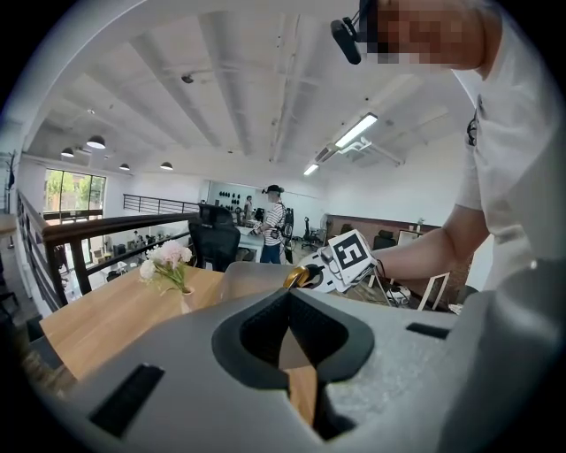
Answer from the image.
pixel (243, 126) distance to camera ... 344cm
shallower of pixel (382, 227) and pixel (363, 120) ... pixel (363, 120)
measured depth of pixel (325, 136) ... 322cm
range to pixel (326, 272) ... 26cm
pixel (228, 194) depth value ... 573cm
